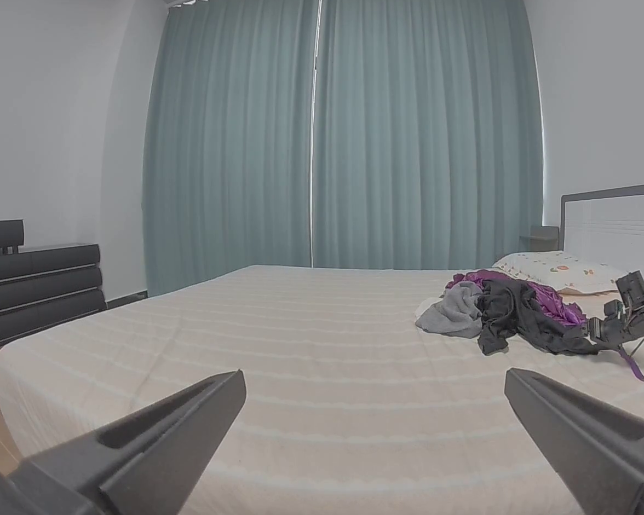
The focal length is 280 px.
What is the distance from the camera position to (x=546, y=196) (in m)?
1.550

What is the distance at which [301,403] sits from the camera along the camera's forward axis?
44.6cm

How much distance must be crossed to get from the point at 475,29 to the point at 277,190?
1.965m

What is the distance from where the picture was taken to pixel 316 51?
1867mm

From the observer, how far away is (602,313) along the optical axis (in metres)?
0.612

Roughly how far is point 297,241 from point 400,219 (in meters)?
0.762

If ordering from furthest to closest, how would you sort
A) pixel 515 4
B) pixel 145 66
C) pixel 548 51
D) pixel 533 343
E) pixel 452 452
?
1. pixel 145 66
2. pixel 515 4
3. pixel 548 51
4. pixel 533 343
5. pixel 452 452

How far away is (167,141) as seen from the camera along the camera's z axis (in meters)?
2.285

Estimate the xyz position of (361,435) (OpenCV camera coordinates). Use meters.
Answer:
(0.047, 0.252, 0.363)

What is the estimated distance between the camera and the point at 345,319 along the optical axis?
0.823m

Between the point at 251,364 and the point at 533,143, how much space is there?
7.088ft

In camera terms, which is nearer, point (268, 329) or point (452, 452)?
point (452, 452)

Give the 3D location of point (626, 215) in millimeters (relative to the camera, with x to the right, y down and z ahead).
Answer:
(1297, -162, 783)

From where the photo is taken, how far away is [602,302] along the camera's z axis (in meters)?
0.692

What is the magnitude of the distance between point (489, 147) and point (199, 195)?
2262mm

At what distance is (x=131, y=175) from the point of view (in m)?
2.261

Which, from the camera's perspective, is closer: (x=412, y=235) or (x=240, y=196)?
(x=412, y=235)

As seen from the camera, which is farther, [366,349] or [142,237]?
[142,237]

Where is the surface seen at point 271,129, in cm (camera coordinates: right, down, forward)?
(-40.4, -95.3, 203.4)

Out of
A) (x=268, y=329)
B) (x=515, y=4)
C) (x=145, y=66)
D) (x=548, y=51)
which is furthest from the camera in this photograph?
(x=145, y=66)

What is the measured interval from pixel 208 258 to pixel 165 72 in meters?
1.788

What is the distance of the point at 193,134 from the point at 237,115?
440 millimetres

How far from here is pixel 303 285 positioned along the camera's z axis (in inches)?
50.37
